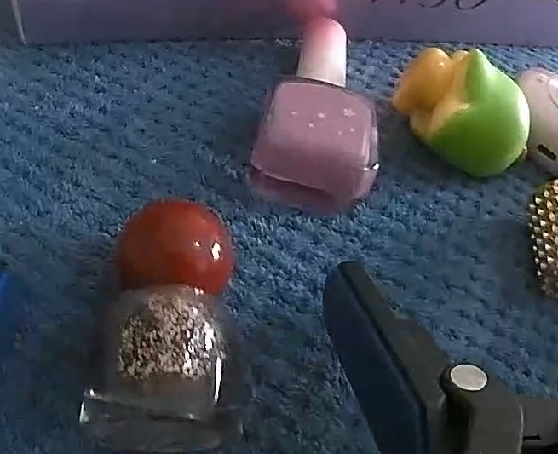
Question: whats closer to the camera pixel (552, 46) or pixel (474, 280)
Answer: pixel (474, 280)

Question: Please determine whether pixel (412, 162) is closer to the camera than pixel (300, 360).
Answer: no

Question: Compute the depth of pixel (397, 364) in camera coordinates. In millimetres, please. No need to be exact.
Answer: about 85 millimetres

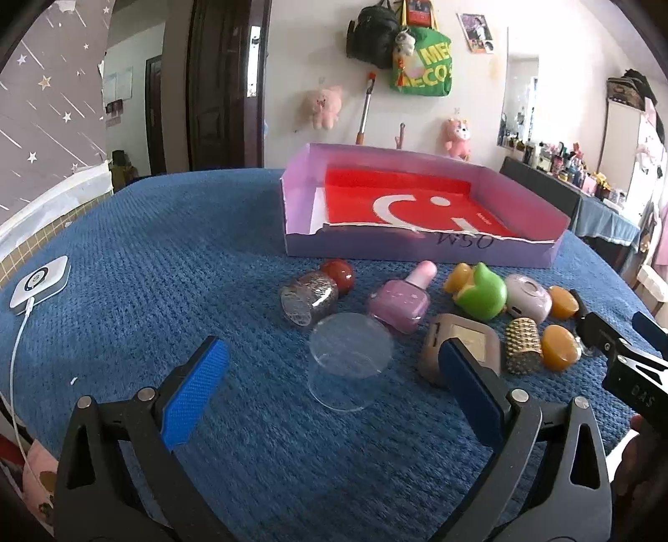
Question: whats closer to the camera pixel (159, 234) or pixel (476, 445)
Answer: pixel (476, 445)

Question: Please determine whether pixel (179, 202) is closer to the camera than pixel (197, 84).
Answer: yes

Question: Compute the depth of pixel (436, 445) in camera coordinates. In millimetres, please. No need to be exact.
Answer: about 94 millimetres

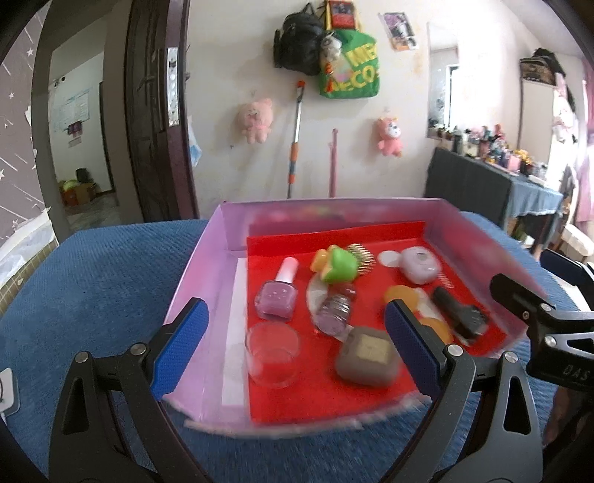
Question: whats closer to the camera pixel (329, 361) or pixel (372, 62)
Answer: pixel (329, 361)

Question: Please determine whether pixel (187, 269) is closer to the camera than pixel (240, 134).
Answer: yes

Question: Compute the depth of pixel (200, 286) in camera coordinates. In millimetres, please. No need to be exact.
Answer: about 180 millimetres

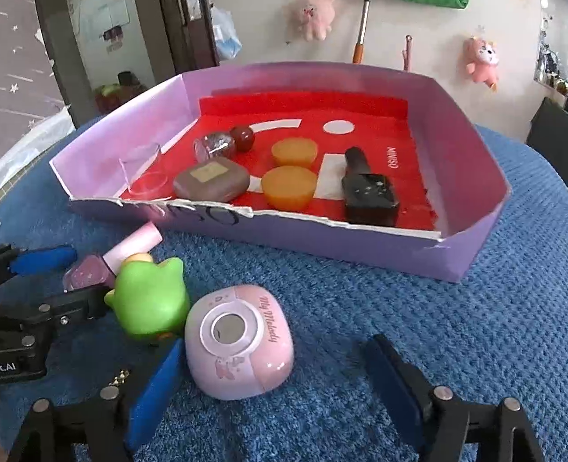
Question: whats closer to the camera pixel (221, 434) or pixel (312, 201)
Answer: pixel (221, 434)

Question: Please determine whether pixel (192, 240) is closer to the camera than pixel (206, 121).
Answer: yes

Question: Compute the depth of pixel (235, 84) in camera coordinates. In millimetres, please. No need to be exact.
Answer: about 301 millimetres

